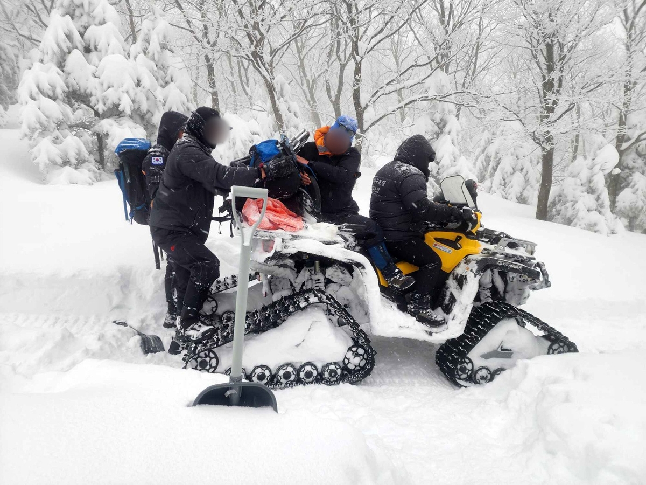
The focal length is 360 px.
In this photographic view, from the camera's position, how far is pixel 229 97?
2227cm

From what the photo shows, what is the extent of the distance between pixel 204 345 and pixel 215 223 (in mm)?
4162

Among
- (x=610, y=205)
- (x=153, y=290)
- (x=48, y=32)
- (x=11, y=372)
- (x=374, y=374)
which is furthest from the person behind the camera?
(x=610, y=205)

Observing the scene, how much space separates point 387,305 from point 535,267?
59.5 inches

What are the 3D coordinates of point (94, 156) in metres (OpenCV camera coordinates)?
(-6.90, -2.59, 10.90)

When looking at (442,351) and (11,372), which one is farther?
(442,351)

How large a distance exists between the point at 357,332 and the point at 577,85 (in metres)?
13.2

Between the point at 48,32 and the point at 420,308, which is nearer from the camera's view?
the point at 420,308

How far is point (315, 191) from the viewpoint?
3576mm

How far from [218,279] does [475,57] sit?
17037 millimetres

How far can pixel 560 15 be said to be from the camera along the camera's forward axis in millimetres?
10742

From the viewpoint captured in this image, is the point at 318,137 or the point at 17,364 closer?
the point at 17,364

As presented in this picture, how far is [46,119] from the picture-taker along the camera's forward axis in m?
9.29

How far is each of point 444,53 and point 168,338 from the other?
11.2 metres

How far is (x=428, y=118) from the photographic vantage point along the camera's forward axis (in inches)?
560

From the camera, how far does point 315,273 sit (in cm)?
363

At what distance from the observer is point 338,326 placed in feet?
11.2

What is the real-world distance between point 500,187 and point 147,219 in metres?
21.5

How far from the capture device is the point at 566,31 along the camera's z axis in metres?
11.0

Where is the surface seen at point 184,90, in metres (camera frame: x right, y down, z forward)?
(-4.40, -4.81, 11.46)

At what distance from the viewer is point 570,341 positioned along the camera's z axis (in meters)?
3.51

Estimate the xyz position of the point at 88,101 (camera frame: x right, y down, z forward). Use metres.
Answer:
(-6.89, -4.14, 10.58)

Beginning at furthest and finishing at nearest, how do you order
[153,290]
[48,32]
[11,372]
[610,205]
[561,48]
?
[610,205] → [561,48] → [48,32] → [153,290] → [11,372]
